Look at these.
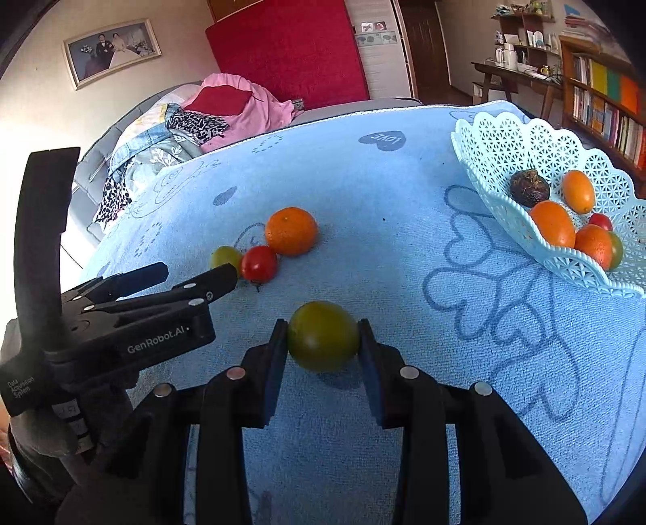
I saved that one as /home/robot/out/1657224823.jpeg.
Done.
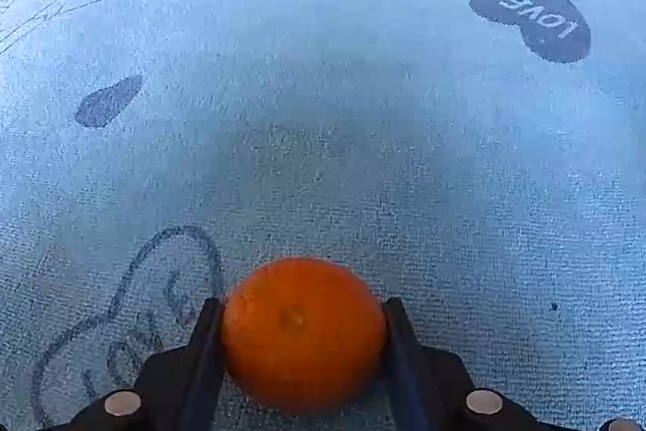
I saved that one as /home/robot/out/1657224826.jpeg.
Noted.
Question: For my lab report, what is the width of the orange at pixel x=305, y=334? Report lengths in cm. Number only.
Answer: 3.7

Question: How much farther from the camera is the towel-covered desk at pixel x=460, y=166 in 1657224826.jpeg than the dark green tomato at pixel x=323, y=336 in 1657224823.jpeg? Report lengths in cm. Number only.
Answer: 5.8

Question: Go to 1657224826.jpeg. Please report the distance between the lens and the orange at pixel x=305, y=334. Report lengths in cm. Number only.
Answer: 9.8

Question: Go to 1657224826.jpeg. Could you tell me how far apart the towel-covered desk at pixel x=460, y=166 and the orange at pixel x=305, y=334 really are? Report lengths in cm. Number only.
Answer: 9.0

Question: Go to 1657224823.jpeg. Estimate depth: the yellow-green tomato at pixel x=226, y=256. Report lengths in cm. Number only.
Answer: 18.0

